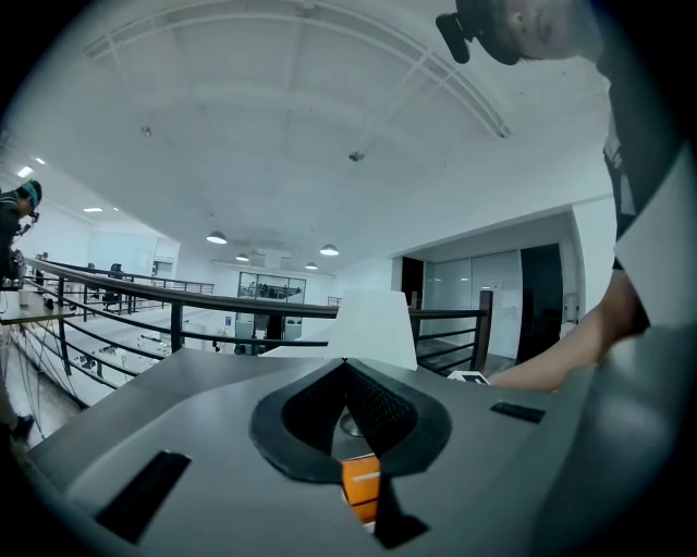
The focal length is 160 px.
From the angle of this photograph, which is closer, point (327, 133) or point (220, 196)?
point (327, 133)

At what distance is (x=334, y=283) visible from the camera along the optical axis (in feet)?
25.096

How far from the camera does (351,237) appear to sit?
240.68 inches

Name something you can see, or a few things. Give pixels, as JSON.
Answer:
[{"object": "packet", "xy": [361, 483]}]

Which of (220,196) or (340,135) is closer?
(340,135)

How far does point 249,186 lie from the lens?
134.41 inches

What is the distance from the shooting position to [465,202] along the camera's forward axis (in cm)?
211.8

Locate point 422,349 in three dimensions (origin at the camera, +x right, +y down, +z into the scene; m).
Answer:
(1.838, 1.692, 3.600)

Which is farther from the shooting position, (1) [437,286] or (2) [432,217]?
(1) [437,286]

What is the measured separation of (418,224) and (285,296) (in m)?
5.639

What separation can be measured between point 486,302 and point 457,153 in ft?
8.404

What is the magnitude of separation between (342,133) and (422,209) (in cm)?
202.8

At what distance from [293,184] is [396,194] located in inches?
98.27

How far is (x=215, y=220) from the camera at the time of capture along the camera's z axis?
4493 mm

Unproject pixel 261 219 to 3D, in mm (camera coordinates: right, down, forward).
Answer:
(-2755, -2003, 4882)

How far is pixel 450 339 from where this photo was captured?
4.041 m

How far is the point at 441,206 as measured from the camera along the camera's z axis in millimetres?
2540

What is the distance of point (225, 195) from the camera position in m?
3.554
